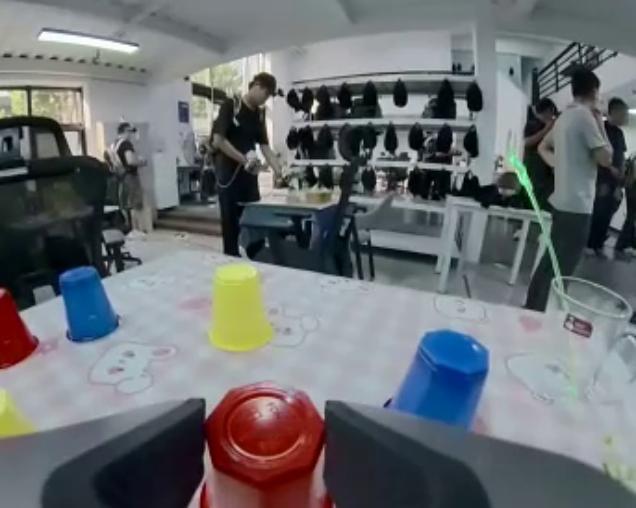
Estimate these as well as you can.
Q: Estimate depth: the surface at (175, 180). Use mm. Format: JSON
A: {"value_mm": 4803}
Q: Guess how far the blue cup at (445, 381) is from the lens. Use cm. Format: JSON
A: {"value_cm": 16.1}
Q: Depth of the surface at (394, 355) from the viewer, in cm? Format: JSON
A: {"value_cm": 29.0}
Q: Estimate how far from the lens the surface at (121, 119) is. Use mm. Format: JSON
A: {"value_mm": 3868}
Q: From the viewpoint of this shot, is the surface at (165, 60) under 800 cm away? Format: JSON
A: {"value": true}
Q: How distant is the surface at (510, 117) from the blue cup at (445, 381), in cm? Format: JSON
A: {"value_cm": 561.3}
